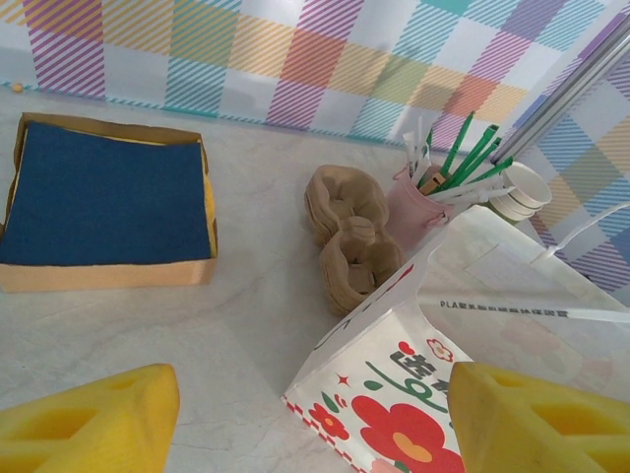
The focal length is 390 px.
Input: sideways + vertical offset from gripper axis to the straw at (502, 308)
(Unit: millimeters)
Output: Right 168 millimeters and down 130 millimeters
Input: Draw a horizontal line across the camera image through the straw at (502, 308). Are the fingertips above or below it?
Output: Below
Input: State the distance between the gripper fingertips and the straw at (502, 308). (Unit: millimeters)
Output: Approximately 295 millimeters
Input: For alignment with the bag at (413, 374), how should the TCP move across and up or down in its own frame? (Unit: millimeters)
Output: Right 69 millimeters and down 123 millimeters
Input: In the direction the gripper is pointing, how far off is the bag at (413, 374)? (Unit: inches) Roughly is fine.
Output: Approximately 5 inches
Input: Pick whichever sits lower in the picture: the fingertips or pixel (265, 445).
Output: Pixel (265, 445)
